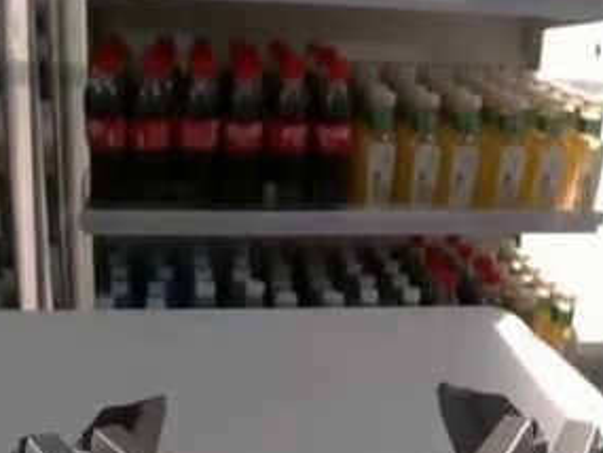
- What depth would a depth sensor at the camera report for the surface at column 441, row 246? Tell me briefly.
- Close to 133.3 cm.
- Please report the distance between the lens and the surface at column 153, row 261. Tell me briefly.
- Estimated at 128.0 cm.
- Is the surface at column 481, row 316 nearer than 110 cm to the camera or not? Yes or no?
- Yes
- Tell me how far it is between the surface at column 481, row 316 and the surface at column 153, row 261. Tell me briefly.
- roughly 79.6 cm
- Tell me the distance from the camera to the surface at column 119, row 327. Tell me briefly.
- Estimated at 55.1 cm.
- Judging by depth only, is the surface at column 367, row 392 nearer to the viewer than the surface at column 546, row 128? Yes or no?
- Yes
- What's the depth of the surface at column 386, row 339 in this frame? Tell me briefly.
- 55.4 cm from the camera.
